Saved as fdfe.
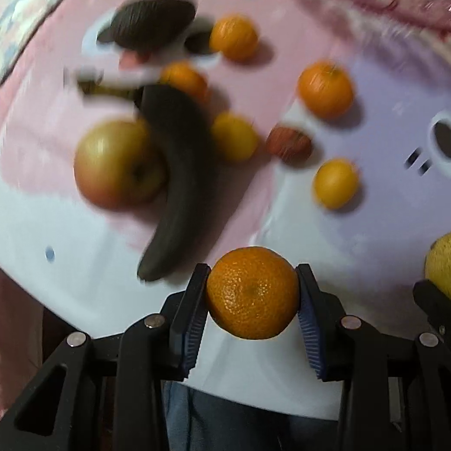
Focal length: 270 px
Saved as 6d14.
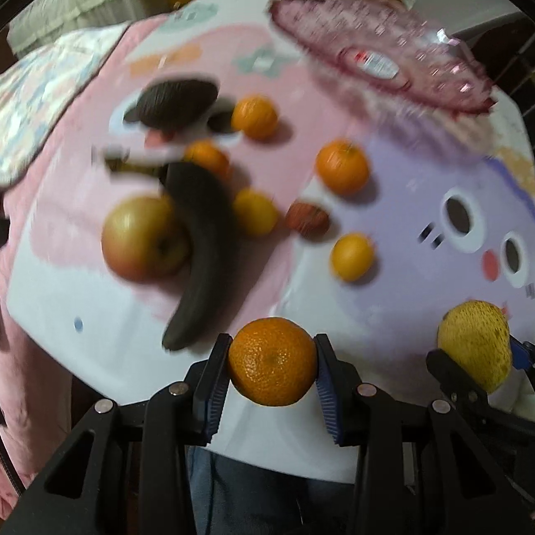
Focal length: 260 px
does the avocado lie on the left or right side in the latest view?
left
